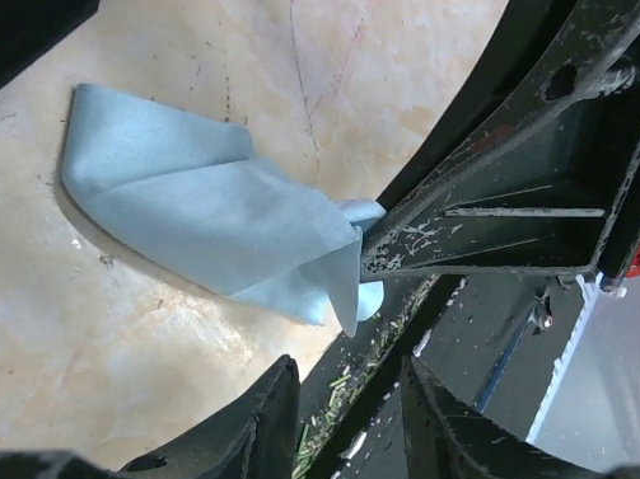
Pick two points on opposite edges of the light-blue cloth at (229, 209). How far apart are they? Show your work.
Physical size ≈ 9.4 cm
Opposite edges: (69, 133), (359, 271)
Size in the image = √((359 - 69)² + (271 - 133)²) = 321 px
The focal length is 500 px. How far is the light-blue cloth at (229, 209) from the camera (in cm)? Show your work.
Distance = focal length · physical size / size in the image = 500 · 9.4 / 321 = 14.6 cm
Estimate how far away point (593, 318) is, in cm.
39.0
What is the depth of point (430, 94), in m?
0.261
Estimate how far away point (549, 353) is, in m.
0.337
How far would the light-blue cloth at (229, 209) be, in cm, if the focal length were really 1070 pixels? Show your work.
Distance = focal length · physical size / size in the image = 1070 · 9.4 / 321 = 31.3 cm
